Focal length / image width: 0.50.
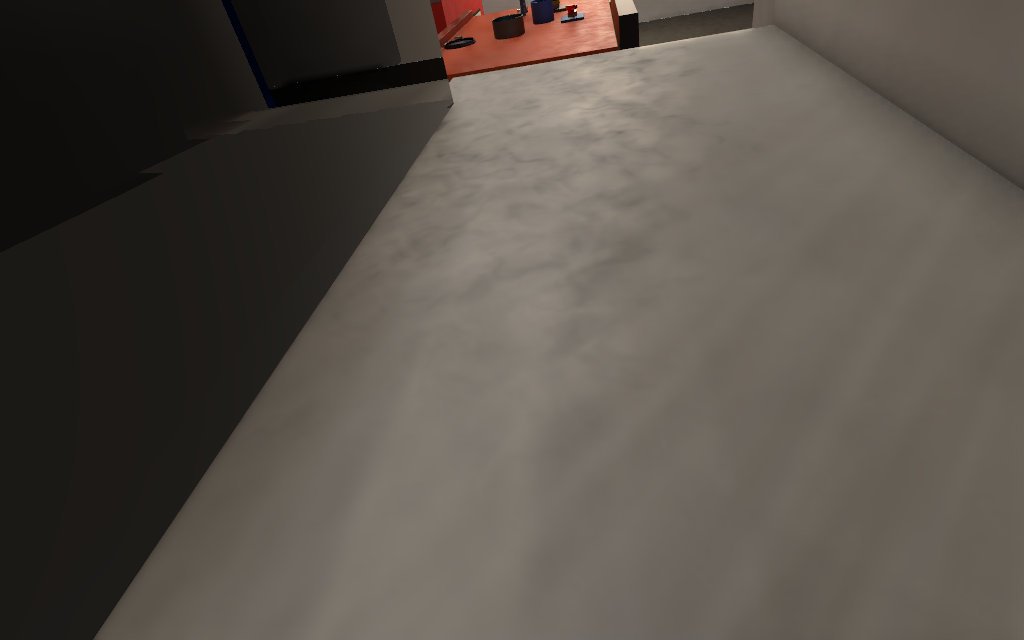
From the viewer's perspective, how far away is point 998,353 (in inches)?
7.44

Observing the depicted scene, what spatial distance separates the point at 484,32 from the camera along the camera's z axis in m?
2.22

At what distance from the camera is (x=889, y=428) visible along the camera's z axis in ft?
0.57

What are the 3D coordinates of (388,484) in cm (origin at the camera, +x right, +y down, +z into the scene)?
(-4.5, 5.9, 19.1)

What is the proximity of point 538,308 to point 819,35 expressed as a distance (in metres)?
0.45

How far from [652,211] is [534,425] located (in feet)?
0.57

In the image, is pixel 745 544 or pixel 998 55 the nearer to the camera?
pixel 745 544

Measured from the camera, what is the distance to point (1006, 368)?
18.3 centimetres

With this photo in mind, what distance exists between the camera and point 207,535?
0.19 metres

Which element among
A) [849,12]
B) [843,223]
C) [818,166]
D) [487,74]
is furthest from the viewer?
[487,74]

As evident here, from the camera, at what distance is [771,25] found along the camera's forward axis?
626 mm

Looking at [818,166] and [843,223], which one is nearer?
[843,223]

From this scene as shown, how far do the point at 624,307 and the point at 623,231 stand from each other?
73 millimetres

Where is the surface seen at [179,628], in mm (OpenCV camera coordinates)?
(-102, 94, 162)

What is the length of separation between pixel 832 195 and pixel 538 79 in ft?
1.36

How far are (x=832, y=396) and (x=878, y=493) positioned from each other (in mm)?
39

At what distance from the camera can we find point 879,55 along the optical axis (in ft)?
1.29

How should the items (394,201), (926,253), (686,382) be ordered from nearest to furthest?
(686,382)
(926,253)
(394,201)

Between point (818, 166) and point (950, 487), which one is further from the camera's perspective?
point (818, 166)

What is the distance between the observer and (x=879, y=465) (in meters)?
0.16

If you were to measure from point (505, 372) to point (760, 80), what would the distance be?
1.345ft

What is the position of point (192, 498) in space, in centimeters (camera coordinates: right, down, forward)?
(-12.2, 6.8, 20.2)

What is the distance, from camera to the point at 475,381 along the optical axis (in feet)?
0.74
